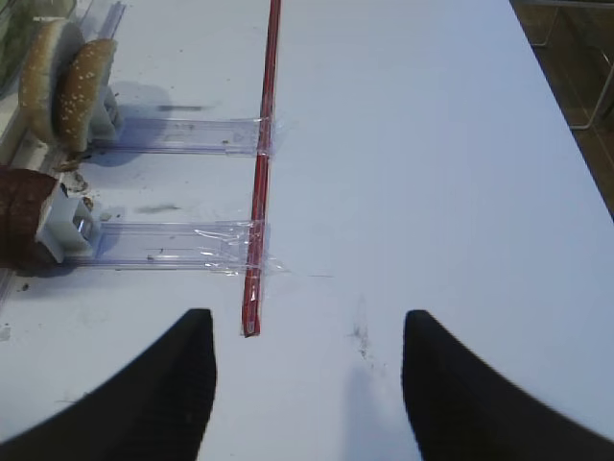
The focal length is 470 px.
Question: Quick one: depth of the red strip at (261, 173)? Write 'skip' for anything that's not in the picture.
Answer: About 0.352 m.

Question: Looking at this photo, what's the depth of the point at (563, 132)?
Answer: About 0.392 m.

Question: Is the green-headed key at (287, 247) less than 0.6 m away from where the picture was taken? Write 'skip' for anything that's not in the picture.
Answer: skip

